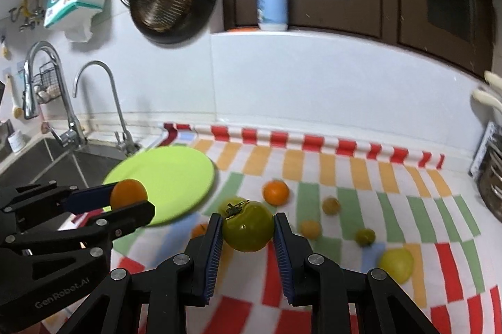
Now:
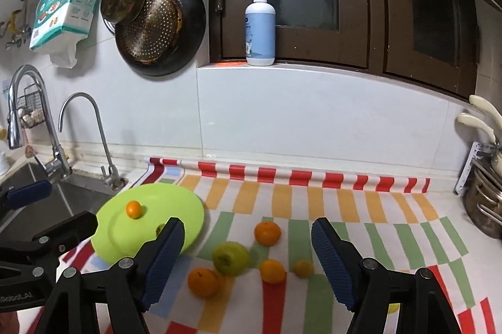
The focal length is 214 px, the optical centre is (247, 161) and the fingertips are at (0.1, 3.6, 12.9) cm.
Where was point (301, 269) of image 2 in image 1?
[309, 230]
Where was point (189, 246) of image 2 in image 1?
[195, 204]
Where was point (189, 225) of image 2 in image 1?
[198, 185]
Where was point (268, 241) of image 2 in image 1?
[276, 199]
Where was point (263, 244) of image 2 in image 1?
[271, 203]
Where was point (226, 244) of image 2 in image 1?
[234, 203]
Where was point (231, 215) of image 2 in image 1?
[241, 176]
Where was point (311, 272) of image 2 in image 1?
[319, 234]
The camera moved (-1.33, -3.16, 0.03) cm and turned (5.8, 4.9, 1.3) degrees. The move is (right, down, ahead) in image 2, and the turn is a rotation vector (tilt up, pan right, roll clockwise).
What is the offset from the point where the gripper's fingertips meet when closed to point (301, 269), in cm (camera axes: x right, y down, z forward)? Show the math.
Same point in image 1: (309, 230)
Lens distortion: too large to triangulate
Depth ~ 26.0 cm
Right of the camera ~ 7.4 cm
Down from the camera ~ 14.8 cm
From the fingertips = (right, down, depth) - fingertips = (7.4, 14.8, 26.0) - (0.1, 3.6, 12.9) = (7.3, 11.2, 13.1) cm
If I closed now, would that point be between the fingertips? no
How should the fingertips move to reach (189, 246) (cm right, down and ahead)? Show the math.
Same point in image 1: (195, 204)
Lens distortion: too large to triangulate
Depth ~ 29.3 cm
Right of the camera ~ -8.8 cm
Down from the camera ~ 12.7 cm
From the fingertips = (right, down, depth) - fingertips = (-8.8, 12.7, 29.3) - (0.1, 3.6, 12.9) = (-8.9, 9.1, 16.4) cm
If I closed now, would that point be between the fingertips? no
